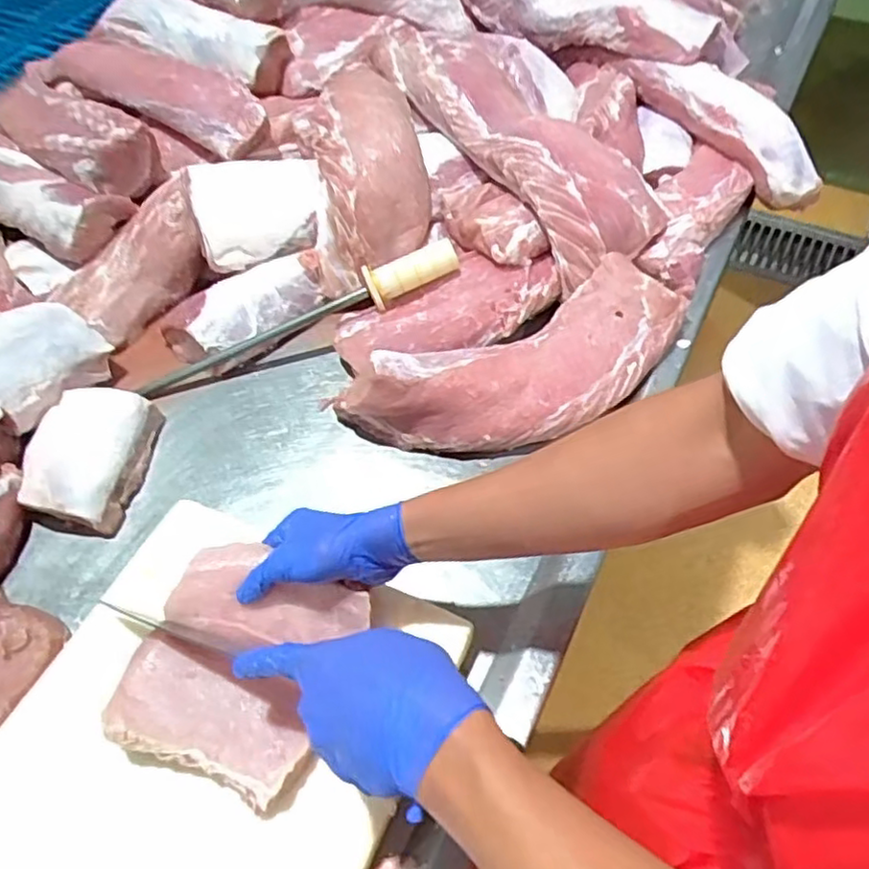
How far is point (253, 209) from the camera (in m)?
0.787
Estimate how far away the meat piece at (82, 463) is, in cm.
68.5
